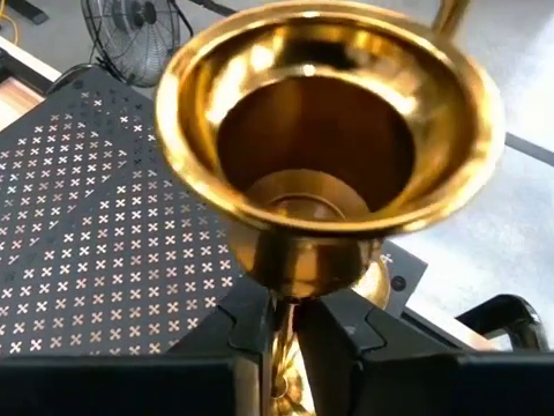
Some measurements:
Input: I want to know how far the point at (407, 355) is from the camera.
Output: ~2.3 inches
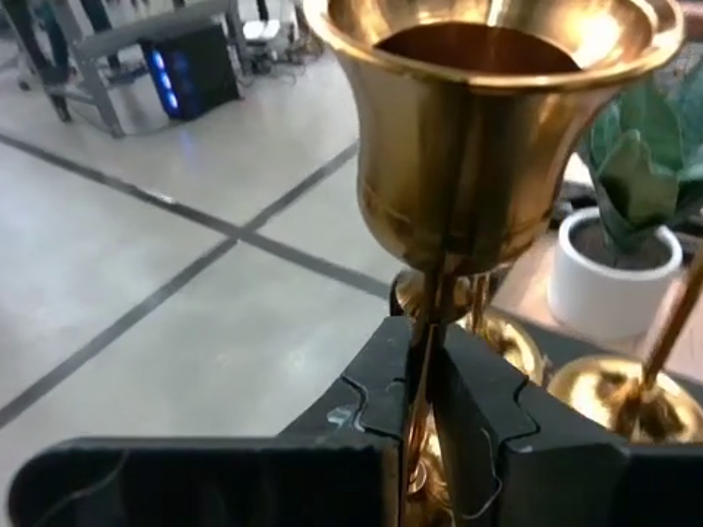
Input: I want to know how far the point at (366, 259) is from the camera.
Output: ~71.4 inches
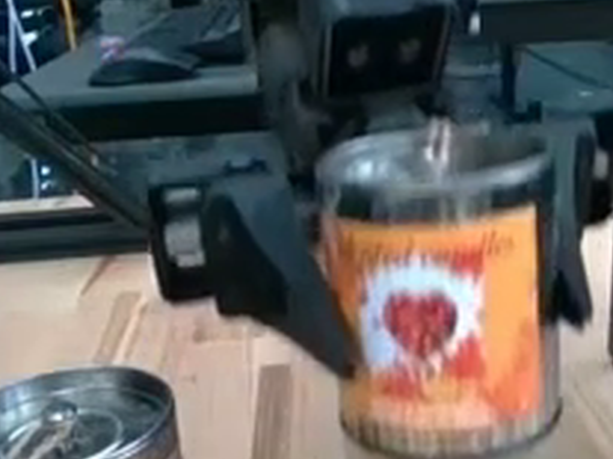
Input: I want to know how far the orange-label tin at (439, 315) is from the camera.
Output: ~11.2 inches
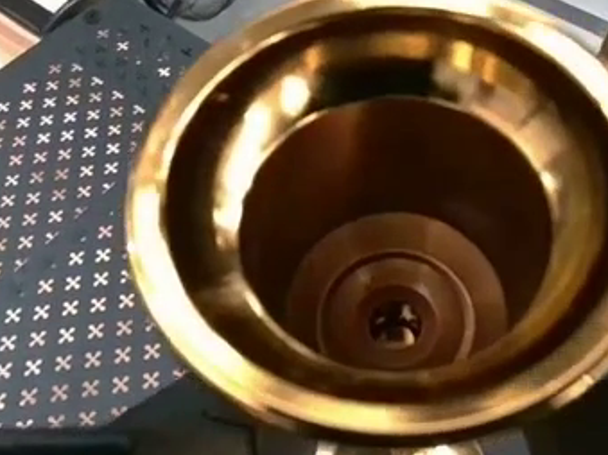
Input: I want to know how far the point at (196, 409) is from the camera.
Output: ~2.5 inches
